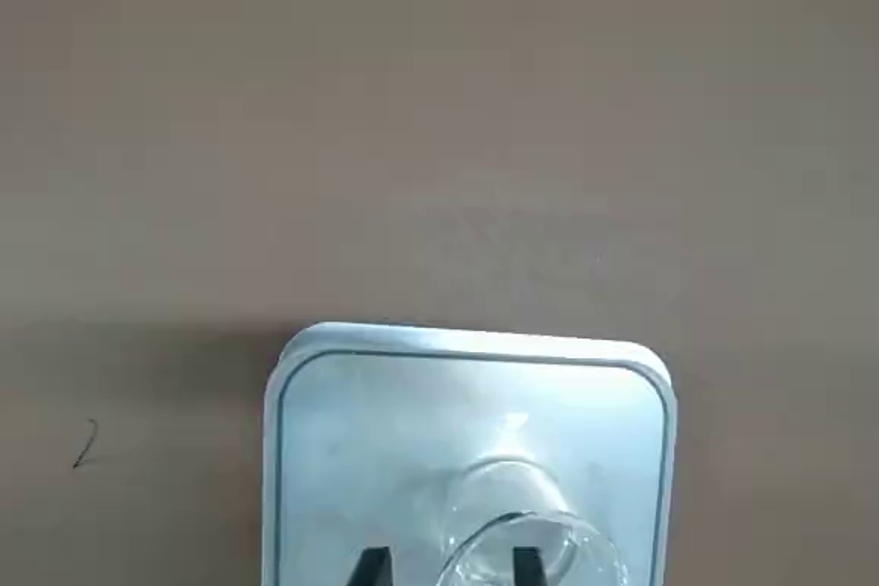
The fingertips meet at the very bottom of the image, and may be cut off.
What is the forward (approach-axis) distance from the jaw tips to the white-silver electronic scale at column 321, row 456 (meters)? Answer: 0.046 m
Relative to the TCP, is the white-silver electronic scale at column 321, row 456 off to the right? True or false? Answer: false
